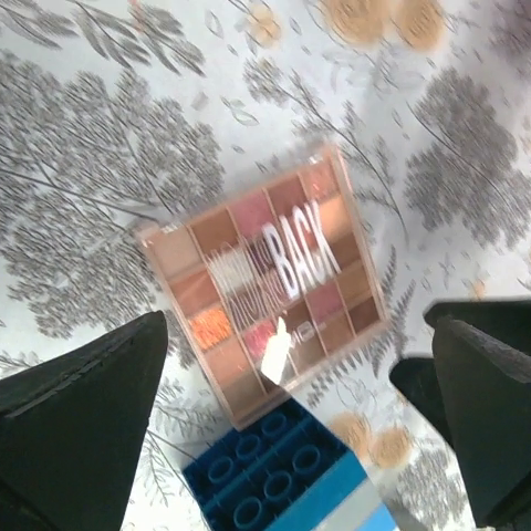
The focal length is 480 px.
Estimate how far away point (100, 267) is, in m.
0.193
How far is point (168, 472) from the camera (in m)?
0.227
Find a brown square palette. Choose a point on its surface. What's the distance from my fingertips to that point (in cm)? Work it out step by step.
Where the fingertips would meet: pixel (299, 330), depth ≈ 14.9 cm
Brown square palette: pixel (263, 266), depth ≈ 23.0 cm
Ahead = object depth − fingertip depth = 23.0 − 14.9 = 8.1 cm
Right of the fingertips ≈ -1.8 cm
Down from the fingertips ≈ -2.1 cm
Distance = √(ahead² + right² + down²) = √(8.1² + (-1.8)² + (-2.1)²) = 8.6 cm
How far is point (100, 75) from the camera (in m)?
0.179
